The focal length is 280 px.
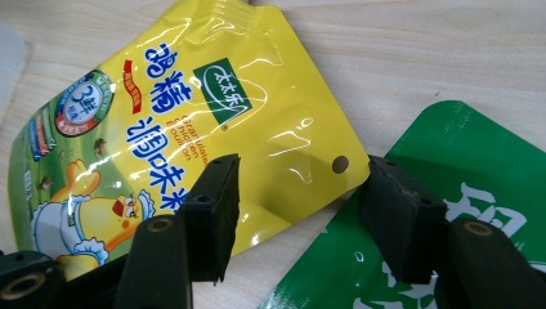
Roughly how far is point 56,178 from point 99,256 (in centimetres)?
5.3

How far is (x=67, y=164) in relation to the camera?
15.3 centimetres

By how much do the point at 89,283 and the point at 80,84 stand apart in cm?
14.6

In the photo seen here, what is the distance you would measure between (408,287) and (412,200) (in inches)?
1.99

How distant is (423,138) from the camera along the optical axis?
0.101m

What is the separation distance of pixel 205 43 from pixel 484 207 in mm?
140

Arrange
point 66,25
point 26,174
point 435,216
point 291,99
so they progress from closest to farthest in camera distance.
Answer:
point 435,216 < point 291,99 < point 26,174 < point 66,25

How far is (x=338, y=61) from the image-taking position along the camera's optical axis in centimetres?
13.4

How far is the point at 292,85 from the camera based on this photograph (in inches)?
4.90

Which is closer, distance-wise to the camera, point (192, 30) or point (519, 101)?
point (519, 101)

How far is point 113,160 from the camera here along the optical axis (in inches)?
5.69

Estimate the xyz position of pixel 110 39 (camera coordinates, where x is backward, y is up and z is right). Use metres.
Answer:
(-0.205, 0.085, -0.120)

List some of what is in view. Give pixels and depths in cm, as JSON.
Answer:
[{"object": "green pouch", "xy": [464, 193], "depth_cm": 9.5}]

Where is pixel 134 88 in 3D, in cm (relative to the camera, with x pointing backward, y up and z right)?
(-15.3, 3.7, -7.6)

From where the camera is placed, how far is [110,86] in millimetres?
160

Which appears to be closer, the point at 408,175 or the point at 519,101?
the point at 408,175

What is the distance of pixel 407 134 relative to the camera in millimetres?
103

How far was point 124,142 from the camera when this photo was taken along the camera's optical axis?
145mm
